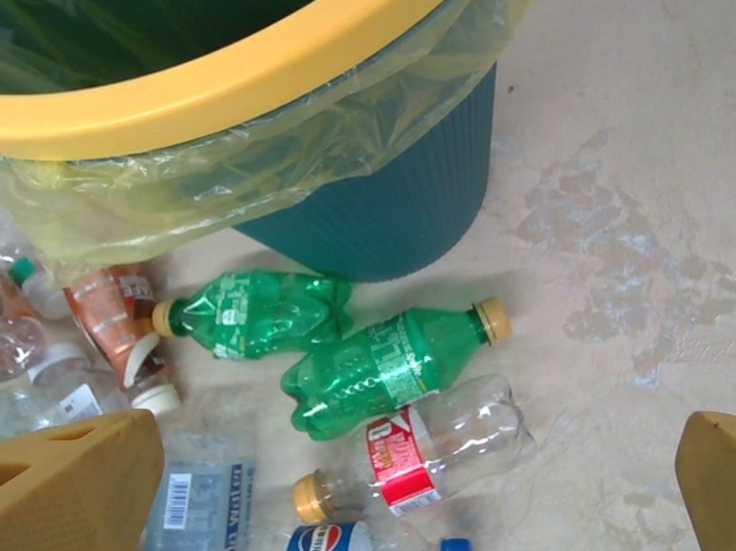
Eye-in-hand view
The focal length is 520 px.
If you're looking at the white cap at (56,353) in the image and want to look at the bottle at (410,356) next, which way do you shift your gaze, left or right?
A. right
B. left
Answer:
A. right
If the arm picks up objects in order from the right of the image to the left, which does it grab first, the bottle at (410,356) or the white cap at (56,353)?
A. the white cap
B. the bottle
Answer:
B. the bottle
